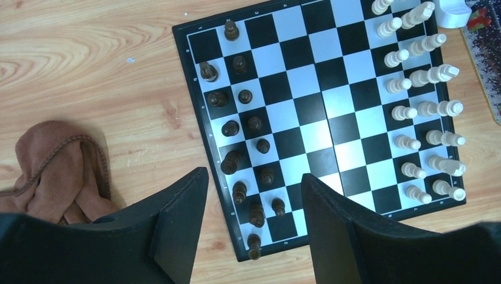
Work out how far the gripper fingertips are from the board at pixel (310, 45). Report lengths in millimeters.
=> The distance separating the board at pixel (310, 45) from the fingertips is 191 millimeters.
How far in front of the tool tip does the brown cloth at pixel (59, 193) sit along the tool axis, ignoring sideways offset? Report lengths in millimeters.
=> Depth-wise, along the approach, the brown cloth at pixel (59, 193) lies in front of the fingers by 45 millimeters.
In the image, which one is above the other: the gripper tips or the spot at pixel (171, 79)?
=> The spot at pixel (171, 79) appears above the gripper tips in the image.
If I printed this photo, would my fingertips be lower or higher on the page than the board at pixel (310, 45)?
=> In the photo, the fingertips appear lower than the board at pixel (310, 45).
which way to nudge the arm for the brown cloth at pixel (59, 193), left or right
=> In this image, the brown cloth at pixel (59, 193) sits on the gripper's left.
